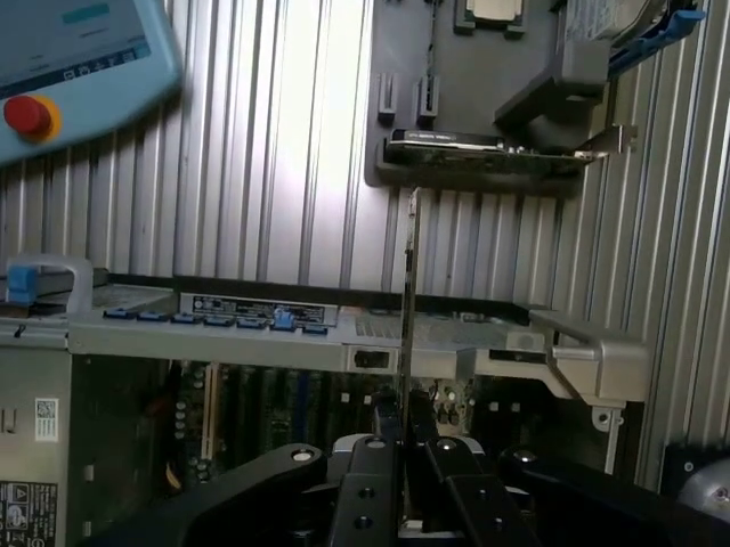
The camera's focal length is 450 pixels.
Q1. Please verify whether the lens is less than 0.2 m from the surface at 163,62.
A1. No.

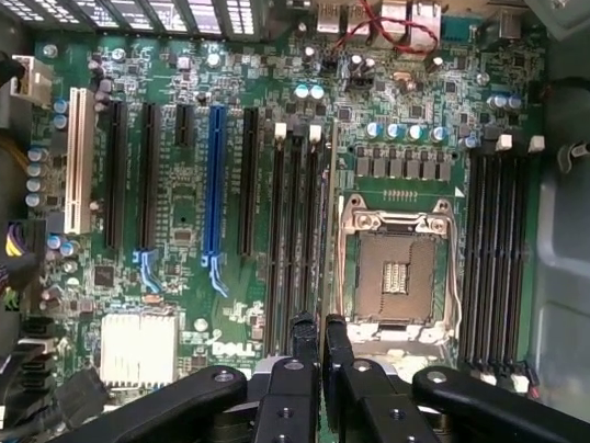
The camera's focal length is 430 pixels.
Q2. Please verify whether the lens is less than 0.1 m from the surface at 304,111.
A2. No.

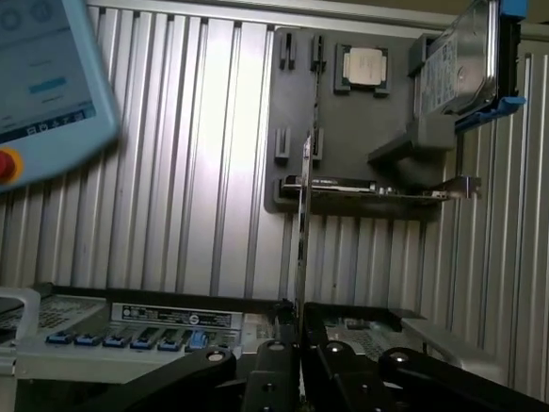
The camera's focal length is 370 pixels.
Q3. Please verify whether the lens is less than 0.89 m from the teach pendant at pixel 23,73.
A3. Yes.

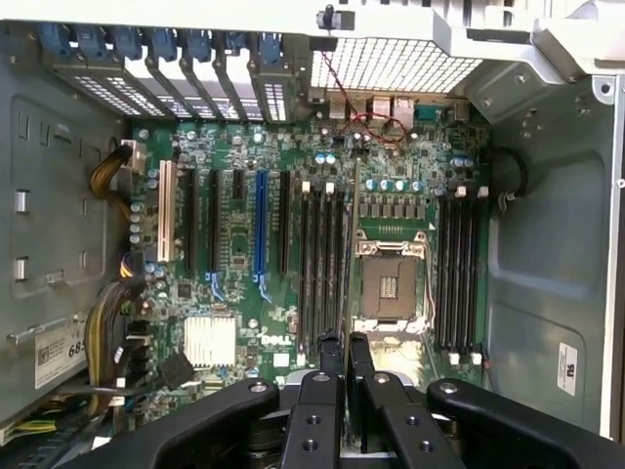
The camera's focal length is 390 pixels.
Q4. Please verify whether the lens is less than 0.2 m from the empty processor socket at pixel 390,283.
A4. No.

